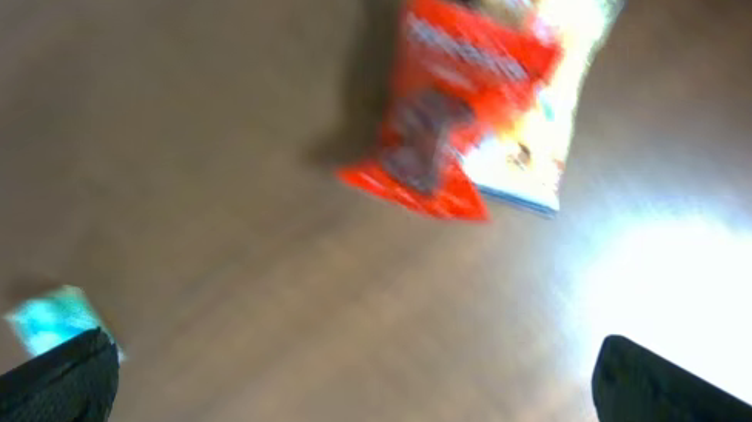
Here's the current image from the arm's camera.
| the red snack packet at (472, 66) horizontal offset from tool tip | right 7.9 cm |
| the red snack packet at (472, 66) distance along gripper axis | 27.0 cm |
